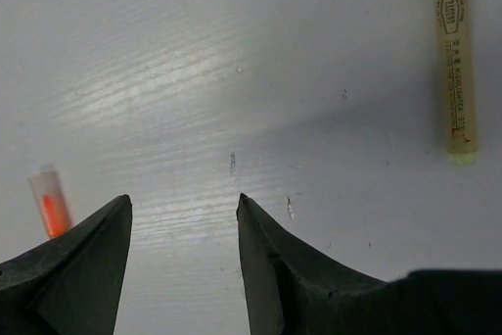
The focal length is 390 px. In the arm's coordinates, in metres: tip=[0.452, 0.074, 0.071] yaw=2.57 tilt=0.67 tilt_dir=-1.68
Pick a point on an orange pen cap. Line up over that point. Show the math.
Orange pen cap: at (50, 201)
Spot straight below the gripper: (224, 164)
Gap right in the picture ≈ -0.112 m
Gap up in the picture ≈ -0.035 m
Picture right, in the arm's axes = (cos(yaw), sin(yaw)) = (cos(2.57), sin(2.57)) = (-0.841, 0.541)
Picture up, in the arm's axes = (-sin(yaw), cos(yaw)) = (-0.541, -0.841)
Move = gap right * picture right + gap up * picture up = -0.112 * (-0.841, 0.541) + (-0.035) * (-0.541, -0.841) = (0.113, -0.031) m
Goal = tip + move = (0.452, 0.074) + (0.113, -0.031) = (0.565, 0.043) m
Distance to move = sqrt(0.113^2 + (-0.031)^2) = 0.117 m
Lined up already (within 0.02 m)? 0.117 >= 0.02, so no
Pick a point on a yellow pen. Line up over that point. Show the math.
Yellow pen: at (453, 51)
Spot straight below the gripper: (224, 164)
Gap right in the picture ≈ 0.094 m
Gap up in the picture ≈ 0.058 m
Picture right, in the arm's axes = (cos(yaw), sin(yaw)) = (cos(2.57), sin(2.57)) = (-0.841, 0.541)
Picture up, in the arm's axes = (-sin(yaw), cos(yaw)) = (-0.541, -0.841)
Move = gap right * picture right + gap up * picture up = 0.094 * (-0.841, 0.541) + 0.058 * (-0.541, -0.841) = (-0.110, 0.002) m
Goal = tip + move = (0.452, 0.074) + (-0.110, 0.002) = (0.342, 0.076) m
Distance to move = sqrt((-0.110)^2 + 0.002^2) = 0.110 m
Lined up already (within 0.02 m)? 0.110 >= 0.02, so no
